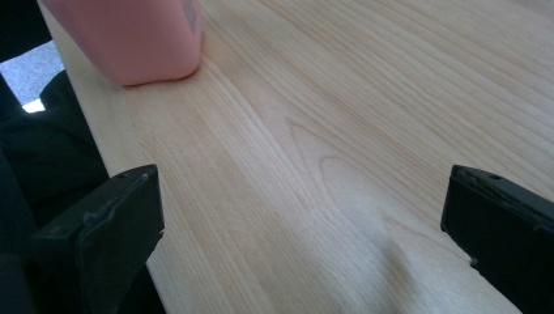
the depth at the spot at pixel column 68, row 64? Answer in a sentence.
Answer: The scene depth at the spot at pixel column 68, row 64 is 21.2 centimeters.
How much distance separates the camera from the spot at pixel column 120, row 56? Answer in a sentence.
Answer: Along the camera's viewing axis, the spot at pixel column 120, row 56 is 16.6 centimeters out.
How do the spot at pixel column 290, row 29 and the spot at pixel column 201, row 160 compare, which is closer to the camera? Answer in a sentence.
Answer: Of the spot at pixel column 290, row 29 and the spot at pixel column 201, row 160, the camera is closer to the spot at pixel column 201, row 160.
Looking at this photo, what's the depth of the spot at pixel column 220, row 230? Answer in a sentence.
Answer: Looking through the camera, the spot at pixel column 220, row 230 is about 13.6 centimeters away.
